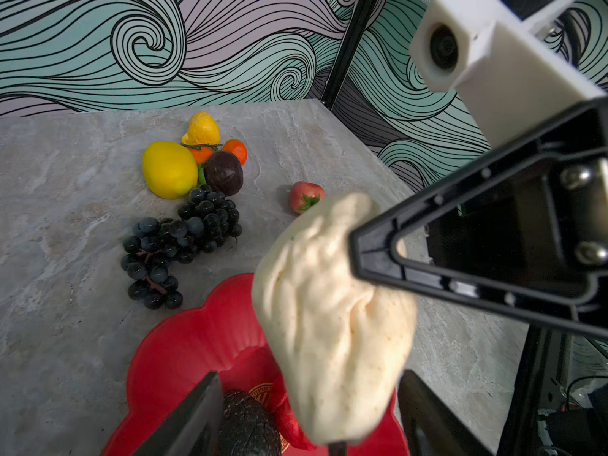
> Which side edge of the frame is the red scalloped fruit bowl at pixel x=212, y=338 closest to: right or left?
left
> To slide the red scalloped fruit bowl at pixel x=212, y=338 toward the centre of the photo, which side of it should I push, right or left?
left
